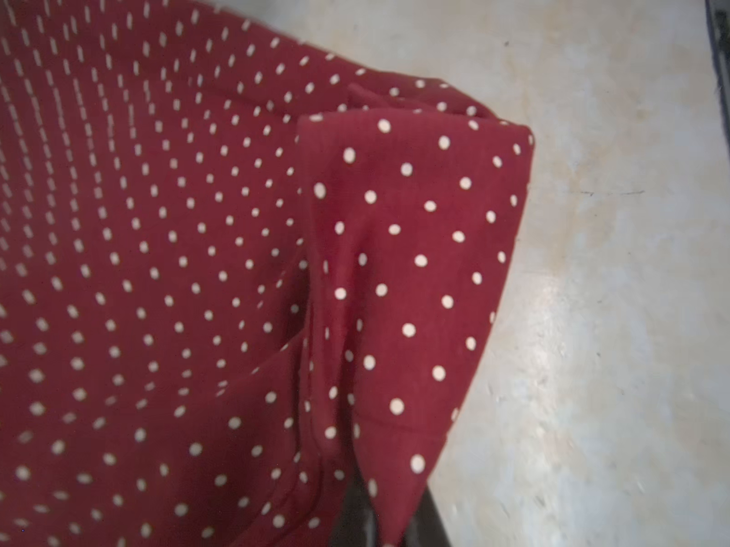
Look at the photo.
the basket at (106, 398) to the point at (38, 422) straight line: can't see any basket
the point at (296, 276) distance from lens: 12 cm
